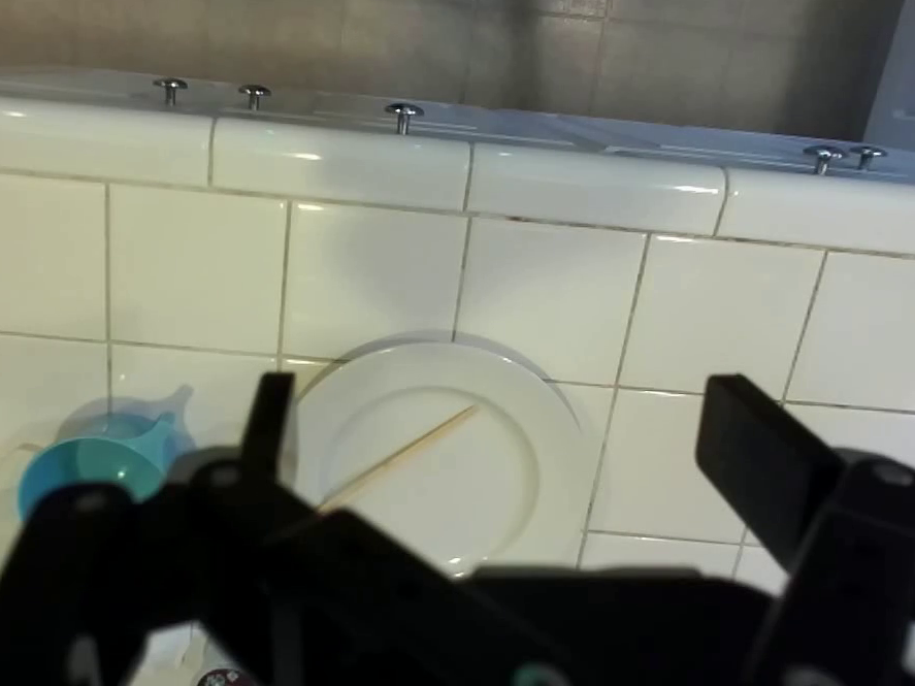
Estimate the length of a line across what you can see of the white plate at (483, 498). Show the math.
True span: about 20.2 cm
Opposite edges: (316, 383), (583, 519)
Span in pixels = sqrt((583 - 316)^2 + (519 - 383)^2) = 300 px
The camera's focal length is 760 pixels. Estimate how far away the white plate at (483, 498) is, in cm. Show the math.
Distance from the camera = focal length * true span / span in pixels = 760 * 20.2 / 300 = 51.2 cm
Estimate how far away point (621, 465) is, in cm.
51.8
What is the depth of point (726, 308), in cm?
48.1
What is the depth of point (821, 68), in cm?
134.2
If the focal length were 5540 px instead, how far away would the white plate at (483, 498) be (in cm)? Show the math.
Distance from the camera = focal length * true span / span in pixels = 5540 * 20.2 / 300 = 373.0 cm
